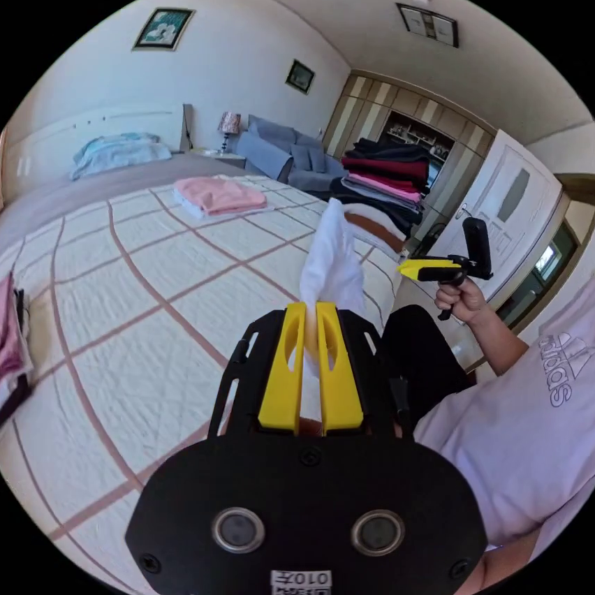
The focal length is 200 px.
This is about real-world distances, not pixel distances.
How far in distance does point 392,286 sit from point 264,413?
788mm

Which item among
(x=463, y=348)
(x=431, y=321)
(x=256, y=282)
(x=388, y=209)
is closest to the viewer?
(x=256, y=282)

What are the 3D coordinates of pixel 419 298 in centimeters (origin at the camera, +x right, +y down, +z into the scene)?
(162.8, 0.0, 232.6)

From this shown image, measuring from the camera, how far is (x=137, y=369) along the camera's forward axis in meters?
0.229

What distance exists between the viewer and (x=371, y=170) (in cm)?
70.8

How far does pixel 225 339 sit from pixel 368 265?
0.596 m

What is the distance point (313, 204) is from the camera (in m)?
1.104

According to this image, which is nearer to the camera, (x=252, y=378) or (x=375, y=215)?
(x=252, y=378)

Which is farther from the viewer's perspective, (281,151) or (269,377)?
(281,151)

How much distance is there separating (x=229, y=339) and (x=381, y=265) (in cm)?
67.5

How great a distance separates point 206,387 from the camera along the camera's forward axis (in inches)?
9.89

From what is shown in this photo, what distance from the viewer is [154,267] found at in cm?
39.1

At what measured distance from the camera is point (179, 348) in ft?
0.917

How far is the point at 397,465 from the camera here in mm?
39

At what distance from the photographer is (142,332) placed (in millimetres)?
274

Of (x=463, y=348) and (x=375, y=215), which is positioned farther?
(x=463, y=348)

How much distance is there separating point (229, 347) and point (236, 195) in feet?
2.154

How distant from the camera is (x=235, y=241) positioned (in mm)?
560

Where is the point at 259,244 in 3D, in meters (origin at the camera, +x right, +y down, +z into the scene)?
(-0.116, -0.161, 0.583)

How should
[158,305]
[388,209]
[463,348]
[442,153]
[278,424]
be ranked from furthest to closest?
[442,153] → [463,348] → [388,209] → [158,305] → [278,424]

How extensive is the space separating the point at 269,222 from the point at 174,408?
2.242ft

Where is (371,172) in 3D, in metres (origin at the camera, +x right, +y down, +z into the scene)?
(0.316, -0.540, 0.714)

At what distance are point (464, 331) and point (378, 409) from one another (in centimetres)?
319.6
